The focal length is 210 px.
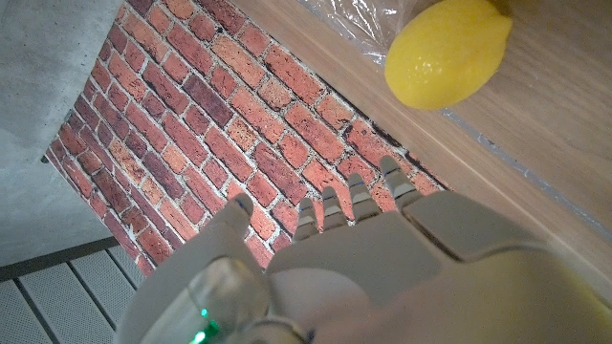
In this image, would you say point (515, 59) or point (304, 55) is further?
point (304, 55)

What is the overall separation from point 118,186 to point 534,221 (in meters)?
1.082

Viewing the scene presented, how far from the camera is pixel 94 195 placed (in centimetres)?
76.5

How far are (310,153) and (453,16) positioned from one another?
45.0 centimetres

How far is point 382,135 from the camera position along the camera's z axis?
0.522 meters

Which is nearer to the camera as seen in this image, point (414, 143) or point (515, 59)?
point (515, 59)

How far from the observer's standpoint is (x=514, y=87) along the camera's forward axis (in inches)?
6.13

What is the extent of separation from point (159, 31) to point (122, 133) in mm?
332

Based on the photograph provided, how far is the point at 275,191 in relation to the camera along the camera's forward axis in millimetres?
587

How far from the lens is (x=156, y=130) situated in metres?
0.685

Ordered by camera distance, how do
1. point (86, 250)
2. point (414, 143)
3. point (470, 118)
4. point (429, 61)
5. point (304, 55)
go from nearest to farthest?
point (429, 61) → point (470, 118) → point (414, 143) → point (304, 55) → point (86, 250)

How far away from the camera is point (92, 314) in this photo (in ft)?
3.536

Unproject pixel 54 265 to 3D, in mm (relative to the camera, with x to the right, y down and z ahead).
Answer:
(-1330, 436, 1149)

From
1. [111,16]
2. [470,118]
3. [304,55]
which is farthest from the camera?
[111,16]

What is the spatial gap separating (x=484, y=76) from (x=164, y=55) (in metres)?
0.808

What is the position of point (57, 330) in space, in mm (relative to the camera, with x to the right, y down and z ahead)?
(-1121, 647, 980)

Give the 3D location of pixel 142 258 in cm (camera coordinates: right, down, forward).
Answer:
(-52.6, 24.8, 70.6)

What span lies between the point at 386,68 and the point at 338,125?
38.8 centimetres

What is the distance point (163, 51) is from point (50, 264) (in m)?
1.305

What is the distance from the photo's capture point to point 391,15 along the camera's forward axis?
18.8cm

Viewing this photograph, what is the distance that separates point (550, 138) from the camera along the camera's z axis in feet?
0.555

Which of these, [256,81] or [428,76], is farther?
[256,81]

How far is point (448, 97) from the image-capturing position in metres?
0.135
